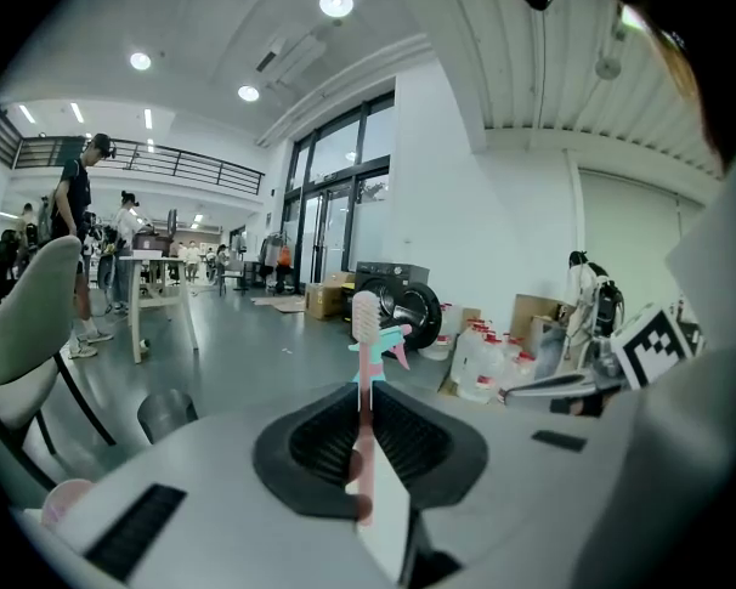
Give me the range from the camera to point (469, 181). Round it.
I'd say 6 feet.
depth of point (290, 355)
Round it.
Maybe 5 feet.
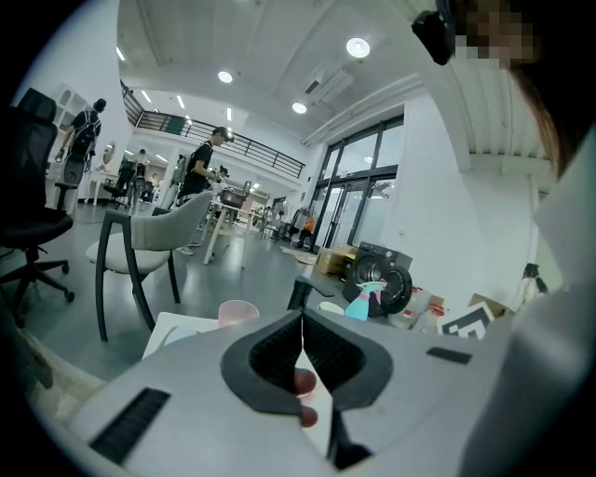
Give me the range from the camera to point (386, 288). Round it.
I'd say 4 feet.
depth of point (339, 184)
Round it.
Maybe 14 feet.
